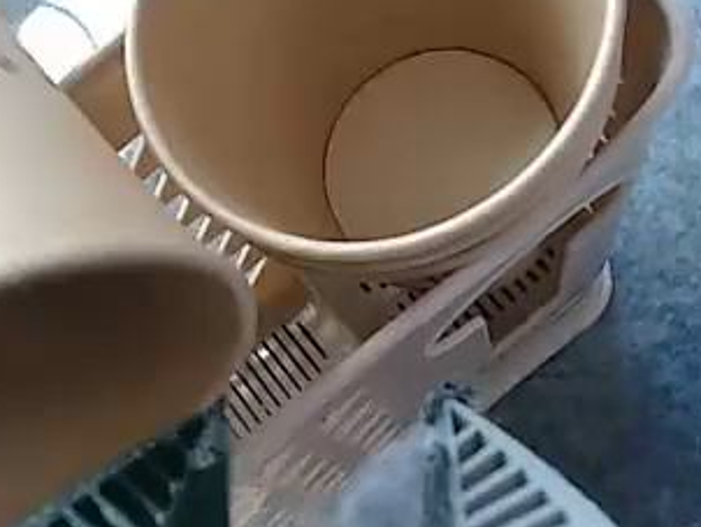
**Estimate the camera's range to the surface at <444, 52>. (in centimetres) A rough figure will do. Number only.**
24

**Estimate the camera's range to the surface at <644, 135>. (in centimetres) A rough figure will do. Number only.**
17

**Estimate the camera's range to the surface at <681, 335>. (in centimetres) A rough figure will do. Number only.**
31

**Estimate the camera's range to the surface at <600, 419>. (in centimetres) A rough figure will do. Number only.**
31

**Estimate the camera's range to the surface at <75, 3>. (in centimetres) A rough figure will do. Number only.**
38

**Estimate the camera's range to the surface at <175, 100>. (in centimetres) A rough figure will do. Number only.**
18

